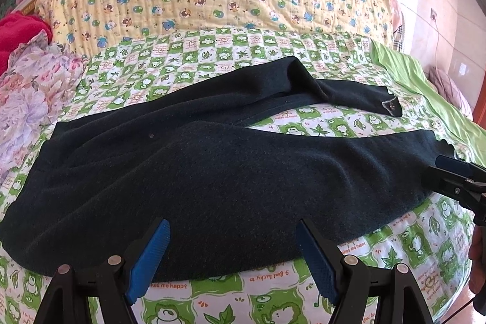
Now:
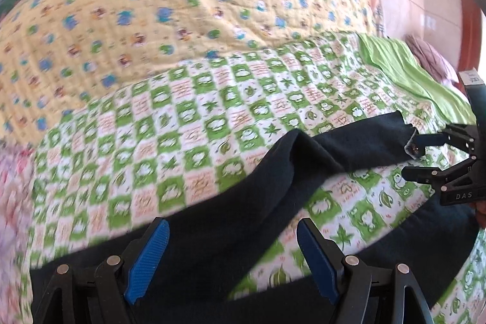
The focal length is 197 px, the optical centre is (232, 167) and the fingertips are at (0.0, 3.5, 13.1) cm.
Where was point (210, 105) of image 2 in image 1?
[242, 53]
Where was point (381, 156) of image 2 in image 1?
[361, 101]
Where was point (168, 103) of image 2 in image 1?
[212, 45]
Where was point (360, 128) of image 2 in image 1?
[348, 84]
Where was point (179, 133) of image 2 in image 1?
[215, 64]
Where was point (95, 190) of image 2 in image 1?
[142, 81]
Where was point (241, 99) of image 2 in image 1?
[265, 55]
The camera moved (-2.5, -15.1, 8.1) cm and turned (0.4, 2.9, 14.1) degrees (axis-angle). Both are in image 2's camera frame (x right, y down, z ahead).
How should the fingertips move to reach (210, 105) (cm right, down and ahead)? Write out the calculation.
In image 1: (242, 53)
Lens distortion: too large to triangulate
Depth: about 32.8 cm
Right of the camera: about -3.8 cm
Down from the camera: about -10.7 cm
From the fingertips = (right, down, depth) - fingertips = (-3.8, -10.7, 32.8) - (0.0, 3.5, 13.1) = (-3.8, -14.2, 19.7) cm
Is that point where the fingertips would close? no
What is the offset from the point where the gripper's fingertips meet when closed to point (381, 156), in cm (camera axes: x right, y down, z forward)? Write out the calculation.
In image 1: (361, 101)
Lens distortion: too large to triangulate
Depth: about 21.3 cm
Right of the camera: about 20.5 cm
Down from the camera: about -1.5 cm
From the fingertips = (right, down, depth) - fingertips = (20.5, -1.5, 21.3) - (0.0, 3.5, 13.1) = (20.5, -5.0, 8.2) cm
Is that point where the fingertips would close? no
